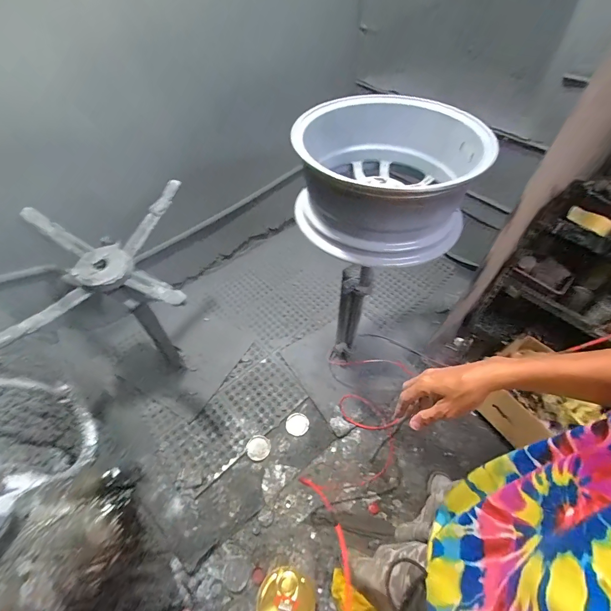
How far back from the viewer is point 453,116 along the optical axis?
2.505 ft

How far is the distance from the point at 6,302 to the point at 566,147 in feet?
7.10

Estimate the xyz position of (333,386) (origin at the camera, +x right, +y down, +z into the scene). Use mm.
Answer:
(134, 381, 1499)

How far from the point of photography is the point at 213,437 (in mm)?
1382

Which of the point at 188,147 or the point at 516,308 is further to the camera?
the point at 188,147

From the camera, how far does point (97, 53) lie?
1206mm

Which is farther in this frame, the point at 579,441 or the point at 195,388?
the point at 195,388

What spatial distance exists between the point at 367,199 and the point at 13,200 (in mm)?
1762

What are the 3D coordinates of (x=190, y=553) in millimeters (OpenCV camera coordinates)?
(-409, 878, 1124)

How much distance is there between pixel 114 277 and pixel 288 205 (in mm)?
1273

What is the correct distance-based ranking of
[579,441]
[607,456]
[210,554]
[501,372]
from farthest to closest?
[210,554], [501,372], [579,441], [607,456]

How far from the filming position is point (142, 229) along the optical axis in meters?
1.12

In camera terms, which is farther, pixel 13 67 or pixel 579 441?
pixel 13 67

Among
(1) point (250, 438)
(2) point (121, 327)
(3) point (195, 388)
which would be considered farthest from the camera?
(2) point (121, 327)

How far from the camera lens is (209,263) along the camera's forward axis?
1914 millimetres

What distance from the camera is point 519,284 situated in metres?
1.29

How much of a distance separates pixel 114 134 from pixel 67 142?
0.21 metres

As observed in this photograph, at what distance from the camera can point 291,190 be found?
1.96 m

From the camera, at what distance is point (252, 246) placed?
2115mm

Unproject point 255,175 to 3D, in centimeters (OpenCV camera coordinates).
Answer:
(-29.7, -76.6, 187.8)

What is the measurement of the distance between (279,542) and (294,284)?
4.099ft

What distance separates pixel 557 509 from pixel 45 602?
598 millimetres

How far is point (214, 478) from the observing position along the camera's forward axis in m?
1.30
